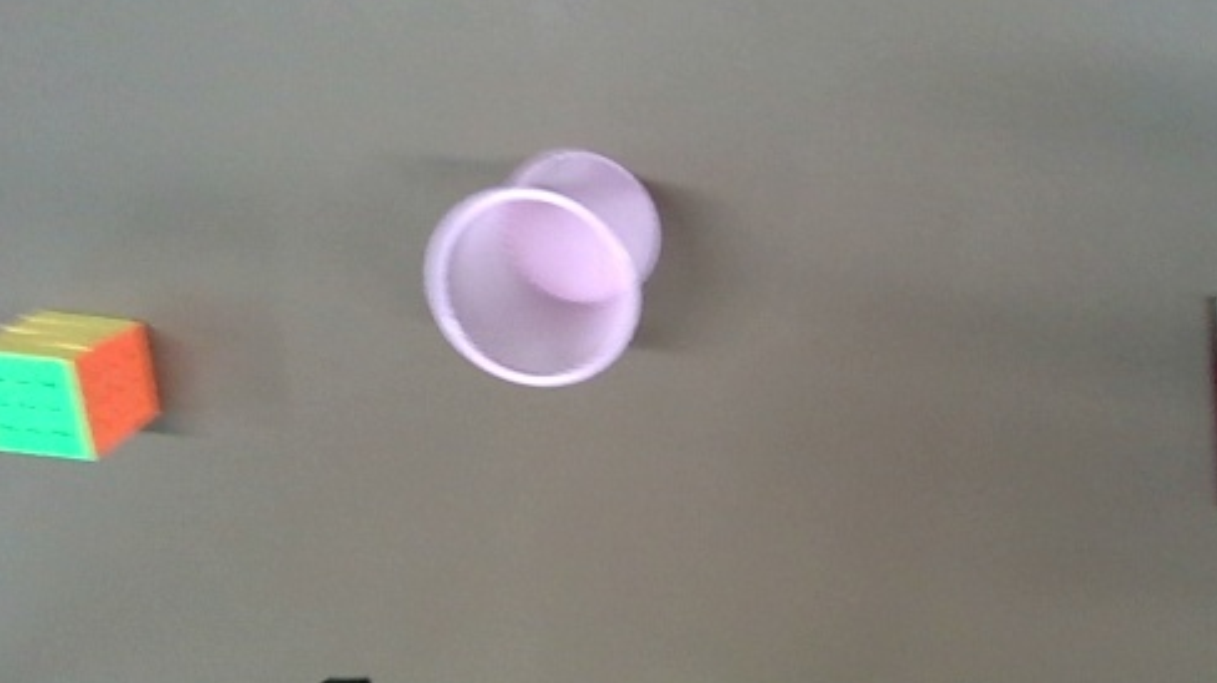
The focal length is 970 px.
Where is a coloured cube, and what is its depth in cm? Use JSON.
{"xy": [56, 382], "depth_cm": 50.1}
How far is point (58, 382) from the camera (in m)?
0.501
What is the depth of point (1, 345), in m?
0.505
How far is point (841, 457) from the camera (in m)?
0.545
